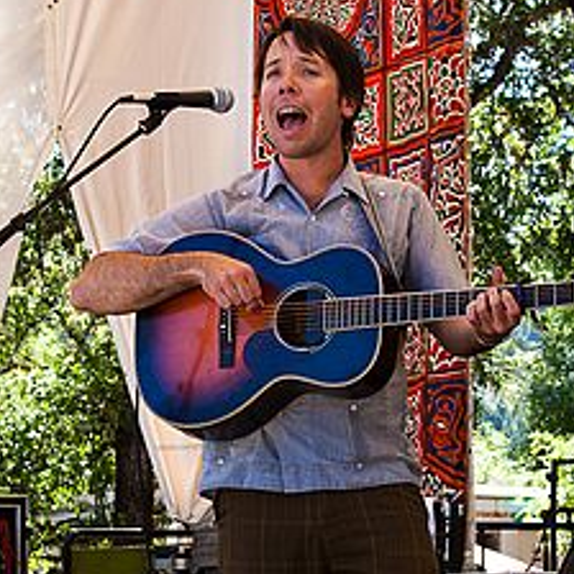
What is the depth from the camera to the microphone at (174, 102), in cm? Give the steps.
Edge pixels: (116, 101), (234, 101)
Real span across the view ≈ 21.1 cm
Apparent span = 234 - 116 = 118 px
Focal length ≈ 2070 px
Depth = focal length * real span / apparent span = 2070 * 21.1 / 118 = 370.1 cm
